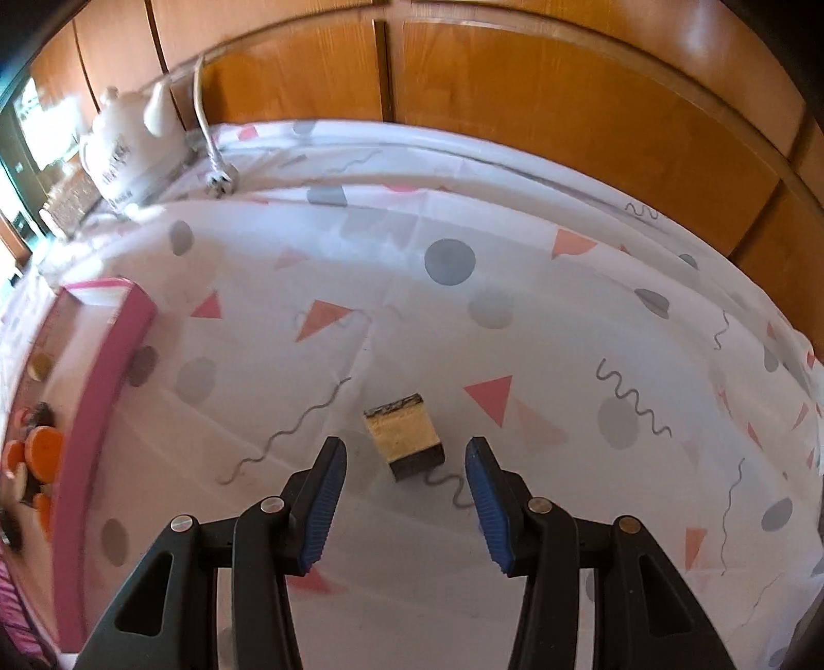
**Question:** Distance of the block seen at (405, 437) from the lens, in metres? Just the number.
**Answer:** 0.120

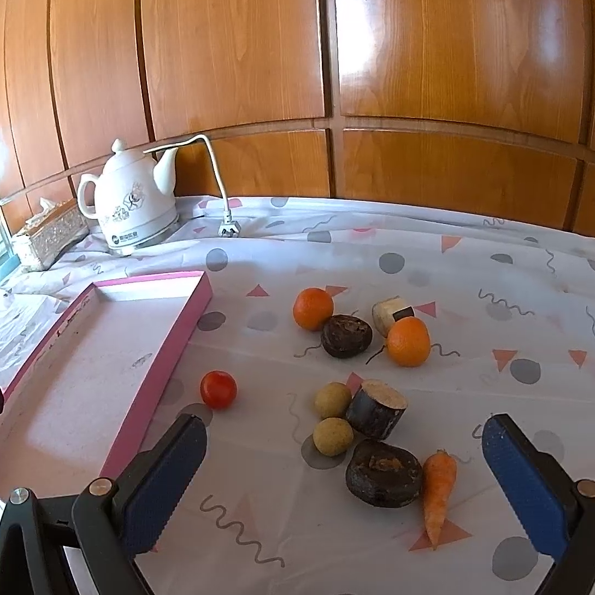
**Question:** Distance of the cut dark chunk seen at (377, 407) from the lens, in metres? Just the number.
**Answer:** 0.207

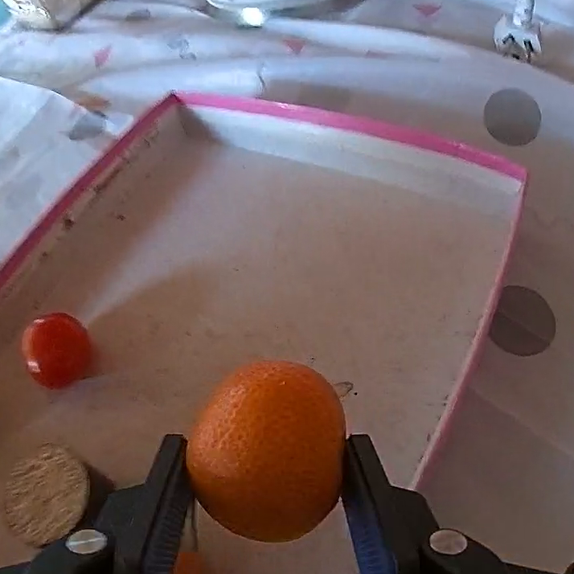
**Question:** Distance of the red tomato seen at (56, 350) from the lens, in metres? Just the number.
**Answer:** 0.177

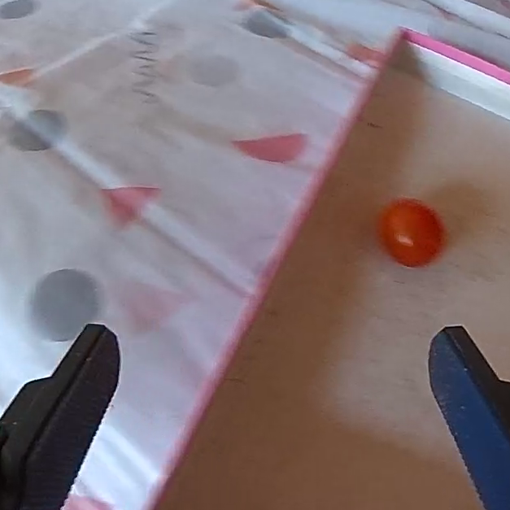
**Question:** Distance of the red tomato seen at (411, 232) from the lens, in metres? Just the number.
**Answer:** 0.204

